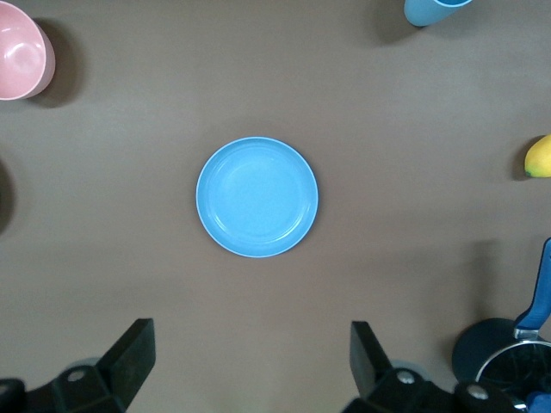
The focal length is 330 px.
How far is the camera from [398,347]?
0.61m

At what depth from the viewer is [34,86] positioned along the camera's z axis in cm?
49.1

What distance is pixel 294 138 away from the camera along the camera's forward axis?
0.55 meters

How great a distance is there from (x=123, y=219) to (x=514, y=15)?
0.72m

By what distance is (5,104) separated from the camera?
55.0 centimetres

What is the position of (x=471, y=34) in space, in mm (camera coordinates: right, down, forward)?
(306, -274, 521)

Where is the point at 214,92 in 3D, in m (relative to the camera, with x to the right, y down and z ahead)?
(-0.103, -0.188, 0.542)

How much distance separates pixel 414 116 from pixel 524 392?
0.48 m

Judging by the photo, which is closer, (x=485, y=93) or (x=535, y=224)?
(x=485, y=93)

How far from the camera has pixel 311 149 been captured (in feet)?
1.82

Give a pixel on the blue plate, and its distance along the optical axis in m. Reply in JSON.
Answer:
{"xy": [256, 196], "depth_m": 0.563}

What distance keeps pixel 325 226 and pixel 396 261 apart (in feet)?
0.46

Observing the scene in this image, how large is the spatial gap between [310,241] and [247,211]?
121 millimetres

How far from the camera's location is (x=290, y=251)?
1.917 ft

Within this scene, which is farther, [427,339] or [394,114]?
[427,339]

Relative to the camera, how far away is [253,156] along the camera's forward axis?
0.55 metres

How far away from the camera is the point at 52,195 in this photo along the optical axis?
22.59 inches
